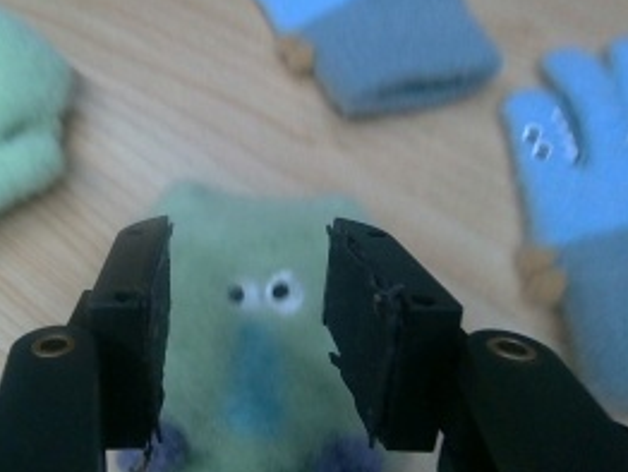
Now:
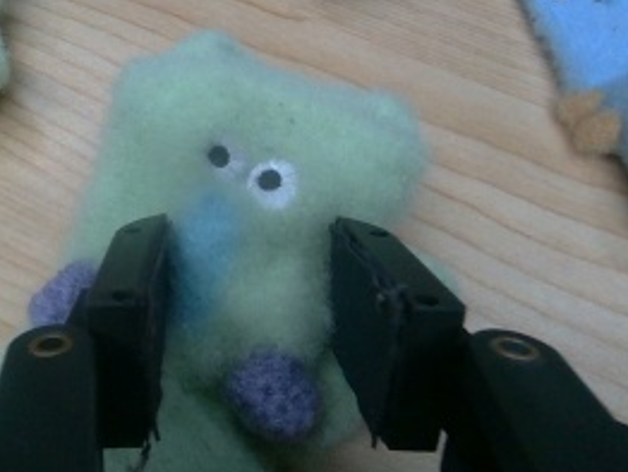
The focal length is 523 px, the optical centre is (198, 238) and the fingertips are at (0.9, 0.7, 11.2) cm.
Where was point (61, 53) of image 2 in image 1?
[108, 148]
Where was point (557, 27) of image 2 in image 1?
[533, 183]
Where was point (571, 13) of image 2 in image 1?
[547, 173]
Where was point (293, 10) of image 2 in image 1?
[308, 133]
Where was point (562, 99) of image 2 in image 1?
[524, 249]
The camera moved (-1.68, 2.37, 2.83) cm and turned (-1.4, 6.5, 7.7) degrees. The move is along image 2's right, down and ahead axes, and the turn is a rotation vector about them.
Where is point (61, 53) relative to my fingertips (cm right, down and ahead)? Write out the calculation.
Same point in image 1: (108, 148)
Lens distortion: small
With the camera's turn undone = (108, 148) rotated by (1.4, -6.5, -7.7) degrees = (32, 149)
Disparity in y = 149 - 53 = 96 px
Pixels from centre = 149 - 238 = -89 px
Depth = (focal length × move down - pixels from centre × move ahead) / disparity = (523 × 2.37 - (-89) × 2.83) / 96 = (1239.51 - (-251.87)) / 96 = 1491.38 / 96 = 15.5 cm
Right of the camera = (x - centre x) × depth / focal length = (61 - 198) × 15.5 / 523 = -4.1 cm
Down from the camera = (y - centre y) × depth / focal length = (53 - 238) × 15.5 / 523 = -5.5 cm
From the fingertips = (right, down, depth) - fingertips = (-4.1, -5.5, 15.5) - (0.9, 0.7, 11.2) = (-5.0, -6.2, 4.3) cm
Between the fingers? no
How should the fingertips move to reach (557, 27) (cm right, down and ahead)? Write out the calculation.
Same point in image 1: (533, 183)
Lens distortion: small
With the camera's turn undone = (533, 183) rotated by (1.4, -6.5, -7.7) degrees = (446, 136)
Disparity in x = 446 - 557 = -111 px
Pixels from centre = 446 - 198 = 248 px
Depth = (focal length × move right - pixels from centre × move ahead) / disparity = (523 × (-1.68) - 248 × 2.83) / (-111) = (-878.64 - 701.84) / (-111) = -1580.48 / (-111) = 14.2 cm
Right of the camera ≈ 9.9 cm
Down from the camera ≈ -5.8 cm
From the fingertips = (right, down, depth) - fingertips = (9.9, -5.8, 14.2) - (0.9, 0.7, 11.2) = (9.0, -6.5, 3.0) cm
Between the fingers? no
